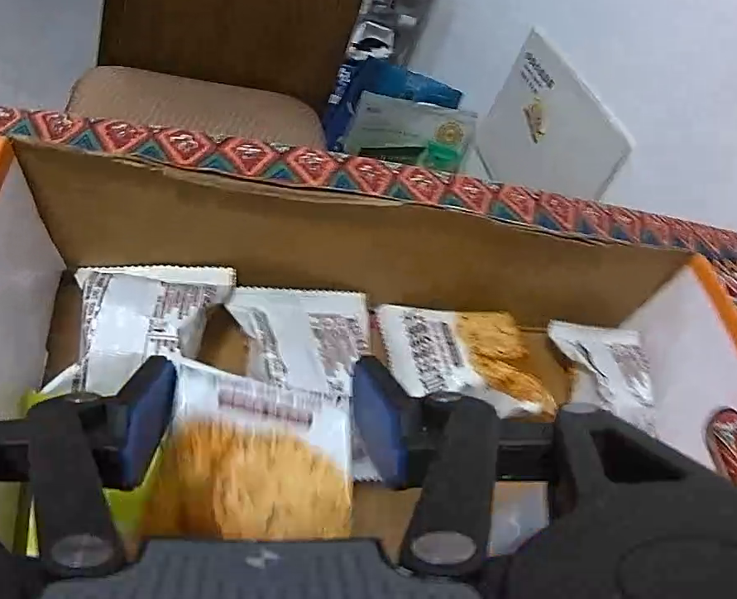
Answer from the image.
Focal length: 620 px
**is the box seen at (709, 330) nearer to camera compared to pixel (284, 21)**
Yes

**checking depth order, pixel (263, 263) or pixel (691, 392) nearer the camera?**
Pixel (263, 263)

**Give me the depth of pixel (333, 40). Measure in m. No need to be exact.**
0.84 metres

